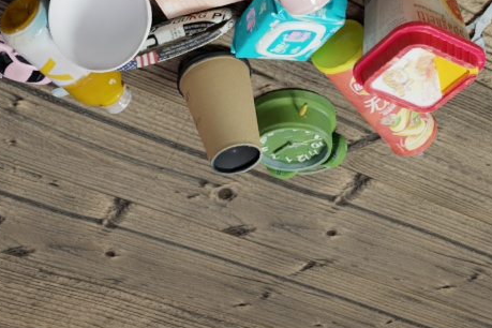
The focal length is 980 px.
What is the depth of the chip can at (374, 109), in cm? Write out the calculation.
Opposite edges: (330, 38), (429, 145)
Real size across the line of sight: about 17.7 cm
Size in pixels = sqrt((429 - 330)^2 + (145 - 38)^2) = 146 px
Depth = focal length * real size / size in pixels = 980 * 17.7 / 146 = 118.8 cm
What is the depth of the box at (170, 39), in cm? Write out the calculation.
Opposite edges: (118, 68), (234, 23)
Real size across the line of sight: about 14.0 cm
Size in pixels = sqrt((234 - 118)^2 + (68 - 23)^2) = 124 px
Depth = focal length * real size / size in pixels = 980 * 14.0 / 124 = 110.6 cm
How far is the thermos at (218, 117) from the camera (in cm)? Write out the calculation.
Opposite edges: (209, 47), (228, 174)
Real size across the line of sight: about 15.1 cm
Size in pixels = sqrt((228 - 209)^2 + (174 - 47)^2) = 128 px
Depth = focal length * real size / size in pixels = 980 * 15.1 / 128 = 115.6 cm
